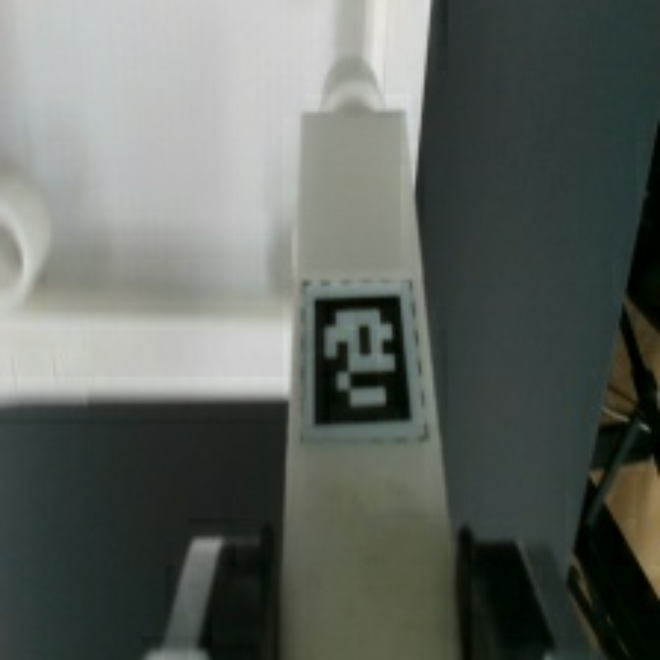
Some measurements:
Question: Could you estimate how far pixel (163, 496) is from the camera?
Answer: It's roughly 0.298 m from the lens.

Question: Which is at a greater distance from the camera, pixel (266, 340) or pixel (546, 322)?
Answer: I'd go with pixel (546, 322).

Question: From where this photo was taken, how far away is pixel (605, 243)?
Answer: About 0.295 m.

Question: pixel (632, 45) further than 0.1 m from cam
Return a boolean.
Answer: True

Question: depth of pixel (472, 175)
Answer: 0.275 m, roughly.

Question: How far does pixel (275, 502) lie from the point of view of this shot?
Answer: About 0.310 m.

Question: If you measured straight from pixel (605, 243) to pixel (163, 496) with a ruler, what would you get?
Answer: Roughly 0.295 m.

